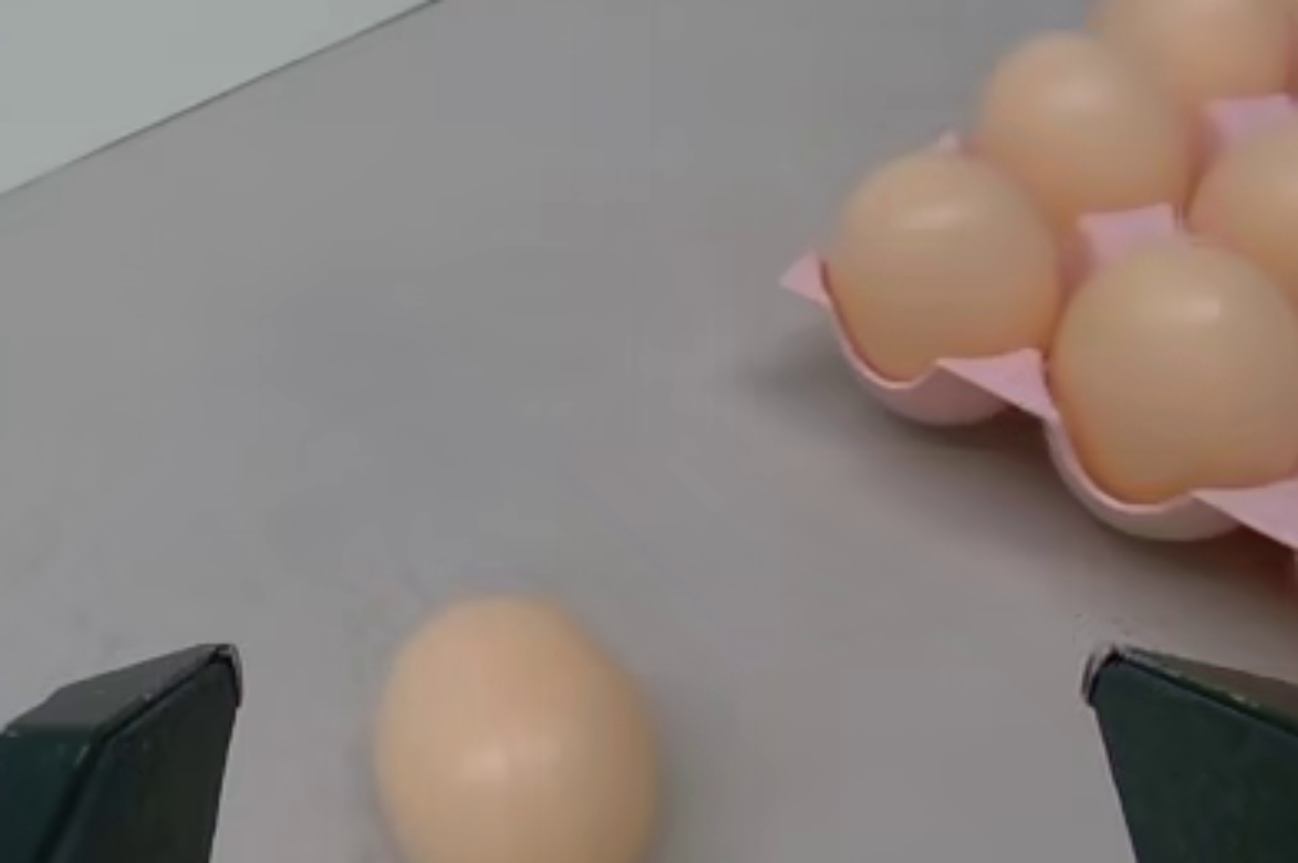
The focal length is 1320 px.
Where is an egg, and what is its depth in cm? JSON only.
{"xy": [516, 761], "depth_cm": 16.2}
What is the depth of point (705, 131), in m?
0.31
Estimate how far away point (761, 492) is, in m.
0.23
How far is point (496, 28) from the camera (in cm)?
34.6
